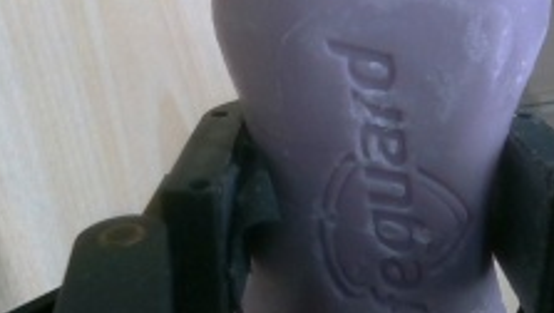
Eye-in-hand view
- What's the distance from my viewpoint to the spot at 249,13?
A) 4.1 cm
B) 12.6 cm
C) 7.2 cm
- C)
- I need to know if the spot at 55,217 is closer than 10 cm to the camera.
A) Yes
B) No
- B)
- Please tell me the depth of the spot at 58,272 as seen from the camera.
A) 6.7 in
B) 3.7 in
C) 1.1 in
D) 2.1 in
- A)
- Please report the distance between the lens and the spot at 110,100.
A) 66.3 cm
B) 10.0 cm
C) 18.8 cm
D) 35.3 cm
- C)
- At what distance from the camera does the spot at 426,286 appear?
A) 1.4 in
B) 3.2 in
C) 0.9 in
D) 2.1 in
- B)
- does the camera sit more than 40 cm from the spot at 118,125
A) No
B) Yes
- A)
